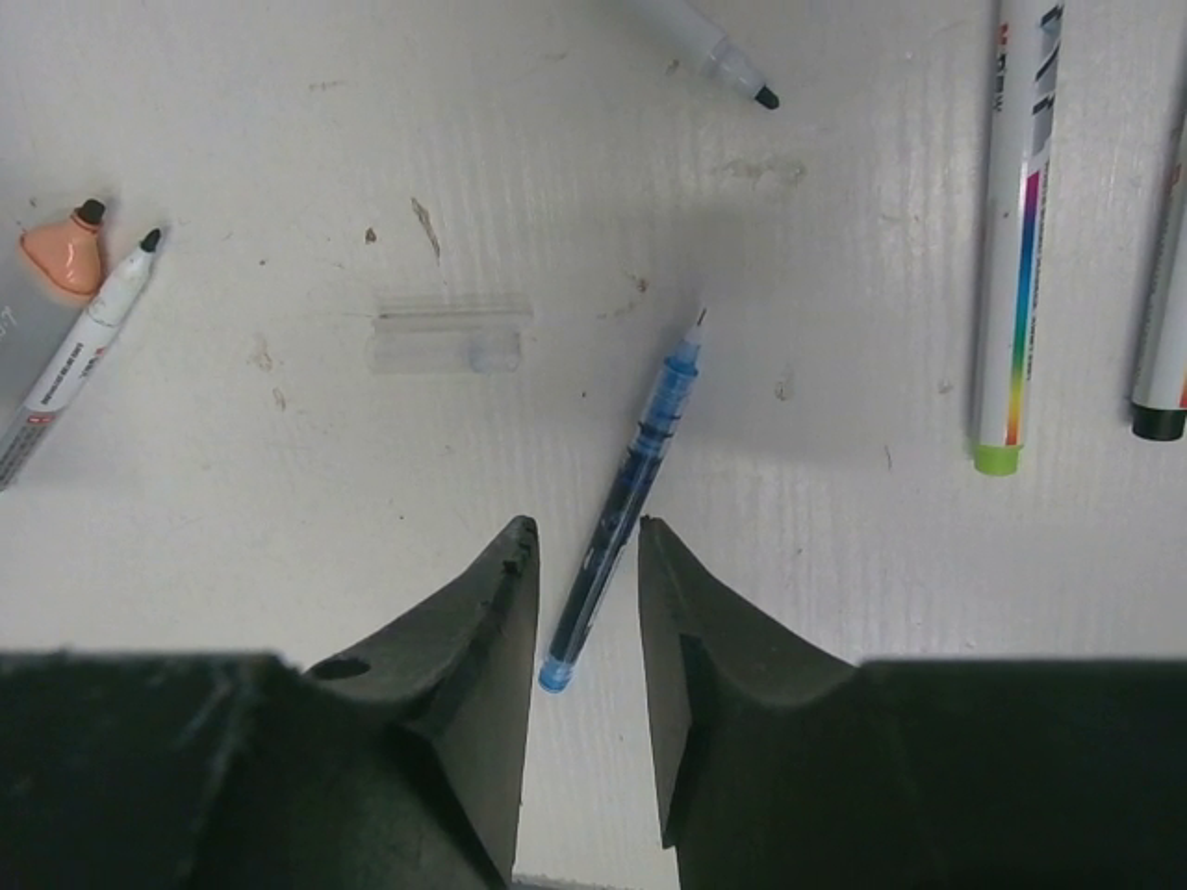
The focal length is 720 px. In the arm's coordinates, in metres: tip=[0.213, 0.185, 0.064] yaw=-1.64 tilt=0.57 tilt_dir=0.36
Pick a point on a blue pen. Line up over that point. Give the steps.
Blue pen: pixel (661, 418)
Where the gripper would land: (631, 465)
Gap right in the picture ≈ 0.007 m
Gap up in the picture ≈ 0.014 m
Picture right, in the arm's axes = (cos(yaw), sin(yaw)) = (cos(-1.64), sin(-1.64)) = (-0.069, -0.998)
Picture up, in the arm's axes = (-sin(yaw), cos(yaw)) = (0.998, -0.069)
Move = gap right × picture right + gap up × picture up = 0.007 × (-0.069, -0.998) + 0.014 × (0.998, -0.069) = (0.013, -0.008) m
Goal = tip + move = (0.213, 0.185) + (0.013, -0.008) = (0.226, 0.177) m
Distance to move = √(0.013² + (-0.008)²) = 0.015 m
Lined up to begin with (within 0.02 m)? 0.015 < 0.02, so yes
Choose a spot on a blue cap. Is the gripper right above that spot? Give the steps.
Blue cap: pixel (553, 675)
Where the gripper would land: (631, 465)
Gap right in the picture ≈ -0.023 m
Gap up in the picture ≈ -0.072 m
Picture right, in the arm's axes = (cos(yaw), sin(yaw)) = (cos(-1.64), sin(-1.64)) = (-0.069, -0.998)
Picture up, in the arm's axes = (-sin(yaw), cos(yaw)) = (0.998, -0.069)
Move = gap right × picture right + gap up × picture up = -0.023 × (-0.069, -0.998) + (-0.072) × (0.998, -0.069) = (-0.070, 0.028) m
Goal = tip + move = (0.213, 0.185) + (-0.070, 0.028) = (0.143, 0.213) m
Distance to move = √((-0.070)² + 0.028²) = 0.075 m
Lined up (within 0.02 m)? 0.075 ≥ 0.02, so no
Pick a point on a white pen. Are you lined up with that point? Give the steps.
White pen: pixel (97, 329)
Where the gripper would land: (631, 465)
Gap right in the picture ≈ -0.169 m
Gap up in the picture ≈ 0.026 m
Picture right, in the arm's axes = (cos(yaw), sin(yaw)) = (cos(-1.64), sin(-1.64)) = (-0.069, -0.998)
Picture up, in the arm's axes = (-sin(yaw), cos(yaw)) = (0.998, -0.069)
Move = gap right × picture right + gap up × picture up = -0.169 × (-0.069, -0.998) + 0.026 × (0.998, -0.069) = (0.038, 0.167) m
Goal = tip + move = (0.213, 0.185) + (0.038, 0.167) = (0.251, 0.352) m
Distance to move = √(0.038² + 0.167²) = 0.171 m
Lined up (within 0.02 m)? 0.171 ≥ 0.02, so no
